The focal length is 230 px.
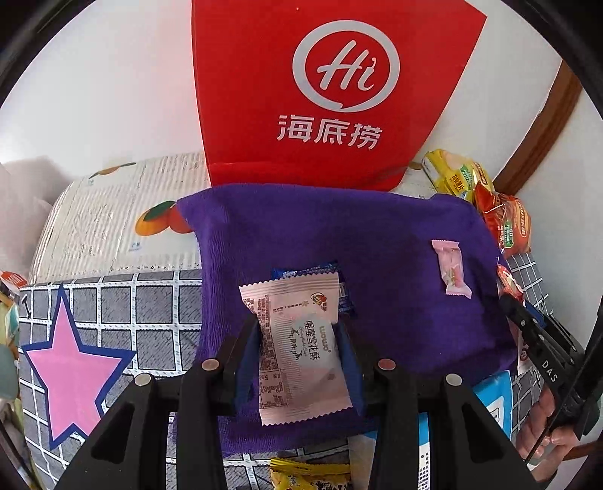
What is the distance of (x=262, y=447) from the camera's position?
10.9 cm

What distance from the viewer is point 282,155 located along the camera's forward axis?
0.657 ft

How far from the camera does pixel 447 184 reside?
291 millimetres

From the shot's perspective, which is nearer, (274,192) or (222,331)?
(222,331)

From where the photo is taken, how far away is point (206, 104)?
0.139 metres

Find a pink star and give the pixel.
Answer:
(71, 373)

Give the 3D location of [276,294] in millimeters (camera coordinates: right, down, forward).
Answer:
(-11, 17, 116)

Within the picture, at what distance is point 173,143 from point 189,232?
0.505ft

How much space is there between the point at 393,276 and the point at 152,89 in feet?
1.152

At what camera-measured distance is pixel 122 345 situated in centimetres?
14.8

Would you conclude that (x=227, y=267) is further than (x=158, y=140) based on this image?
No

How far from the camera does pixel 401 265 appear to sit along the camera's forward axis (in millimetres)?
222

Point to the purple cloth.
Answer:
(376, 233)

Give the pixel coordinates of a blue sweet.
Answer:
(313,272)

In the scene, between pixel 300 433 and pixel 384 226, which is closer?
pixel 300 433

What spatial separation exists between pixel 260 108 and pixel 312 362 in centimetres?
18.0

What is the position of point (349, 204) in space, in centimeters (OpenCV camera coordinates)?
(5.2, -5.8, 22.3)

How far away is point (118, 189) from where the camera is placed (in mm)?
226

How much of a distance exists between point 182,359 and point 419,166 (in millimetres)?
437

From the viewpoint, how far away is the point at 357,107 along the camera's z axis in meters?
0.158

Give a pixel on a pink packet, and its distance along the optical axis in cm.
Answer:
[300,350], 10.7 cm
